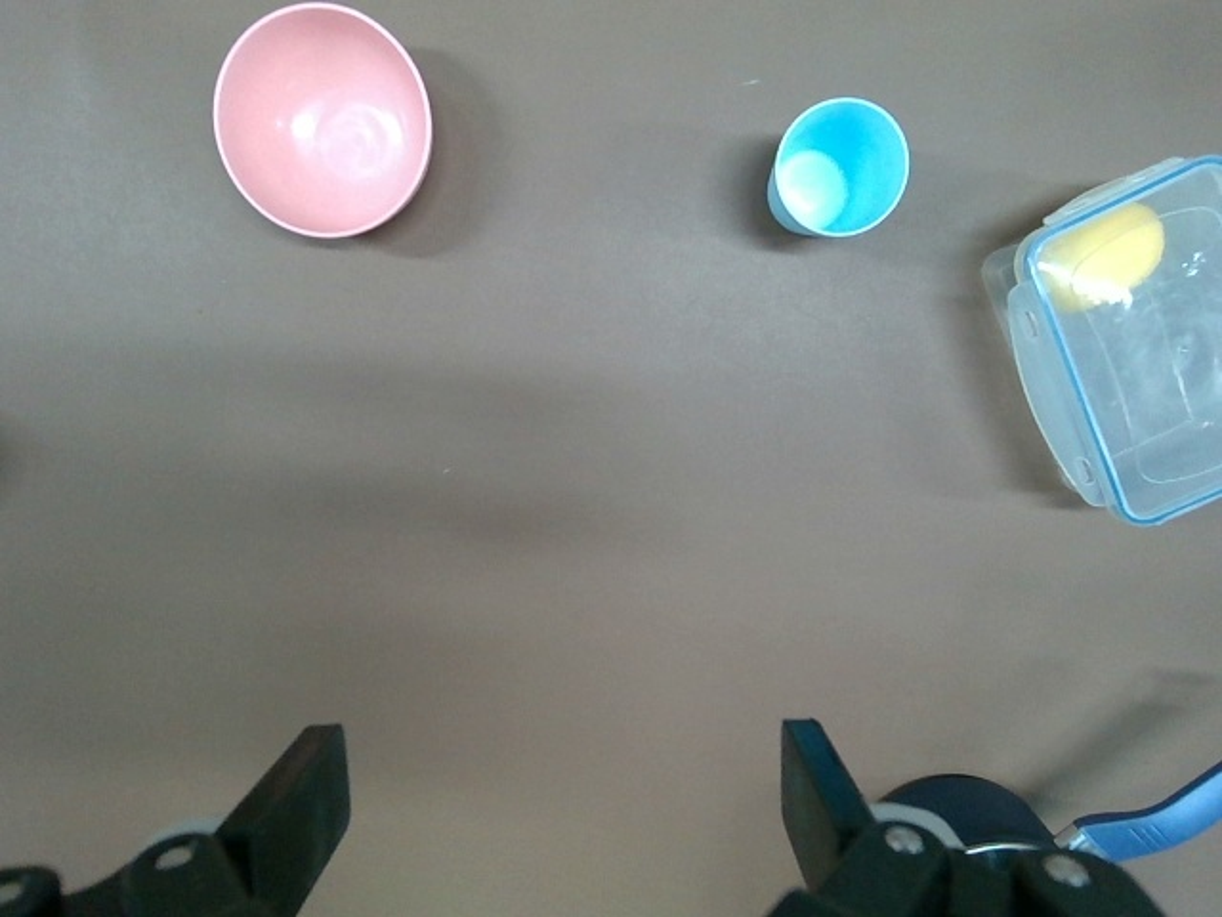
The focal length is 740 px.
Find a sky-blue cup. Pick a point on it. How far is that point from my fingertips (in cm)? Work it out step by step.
Where the fingertips would meet: pixel (566, 730), depth: about 16.4 cm
Sky-blue cup: pixel (837, 180), depth: about 49.5 cm
Forward = object depth - fingertip depth = 49.5 - 16.4 = 33.1 cm
Right of the fingertips: about 16.0 cm
Down from the fingertips: about -24.9 cm
Distance = sqrt(forward^2 + right^2 + down^2) = sqrt(33.1^2 + 16.0^2 + (-24.9)^2) = 44.4 cm
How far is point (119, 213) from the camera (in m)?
0.509
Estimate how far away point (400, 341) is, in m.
0.523
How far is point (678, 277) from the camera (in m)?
0.512
